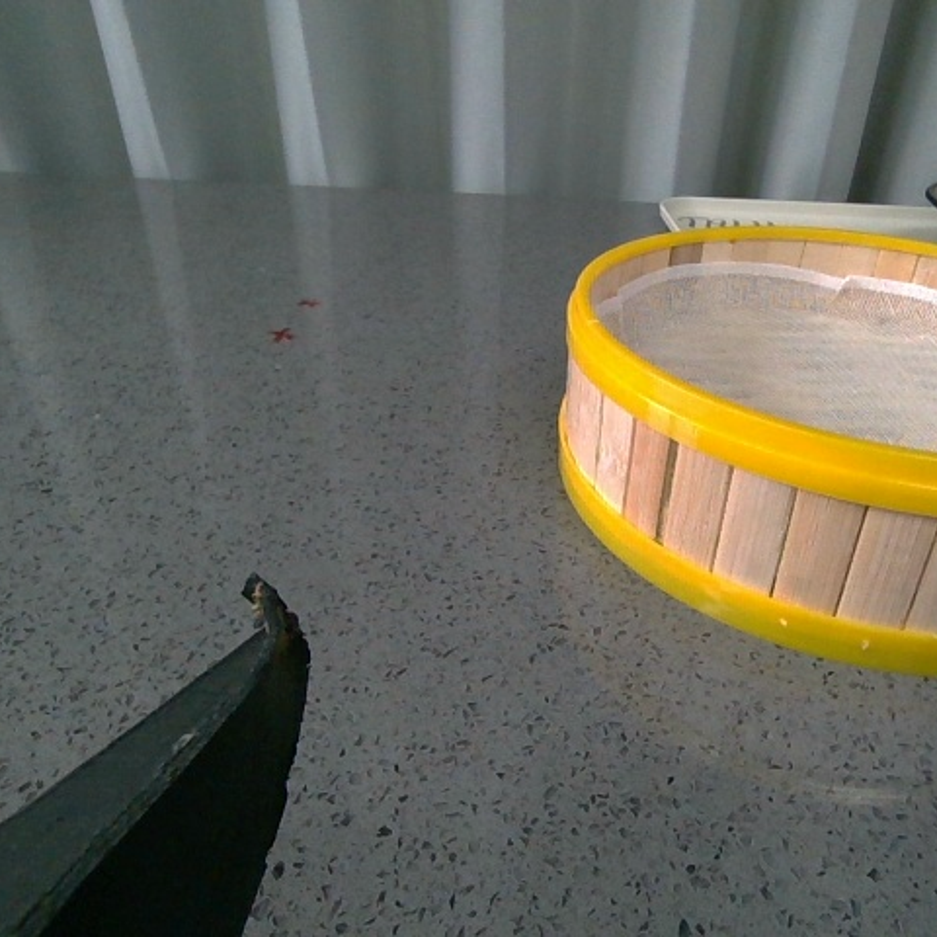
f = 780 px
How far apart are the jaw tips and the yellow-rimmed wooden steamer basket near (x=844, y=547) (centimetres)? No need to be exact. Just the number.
12
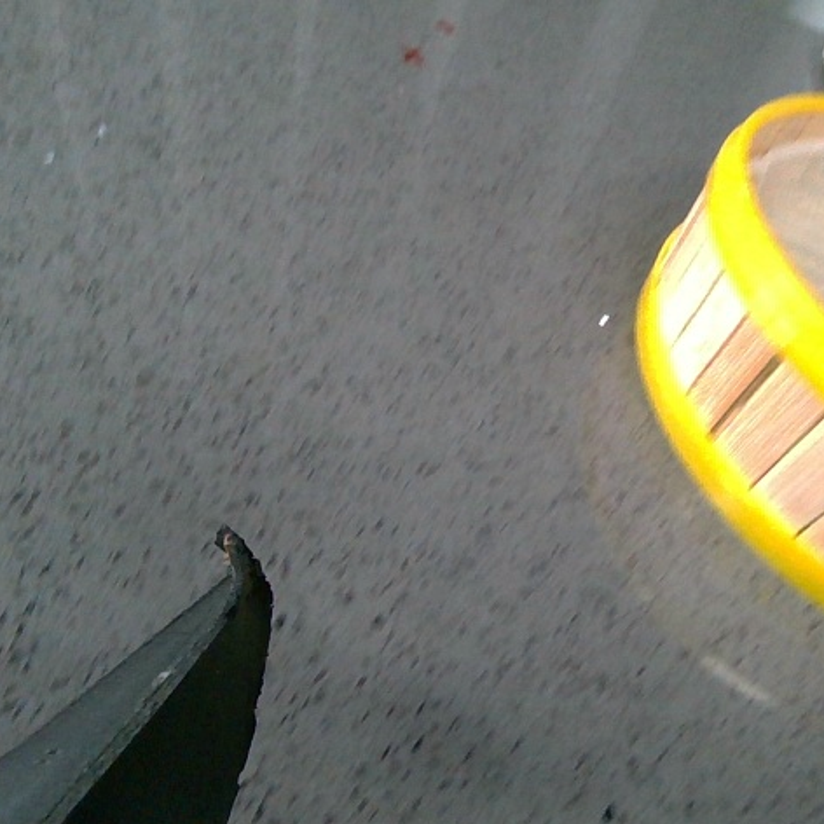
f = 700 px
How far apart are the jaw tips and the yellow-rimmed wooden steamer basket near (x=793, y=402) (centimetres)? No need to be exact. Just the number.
11
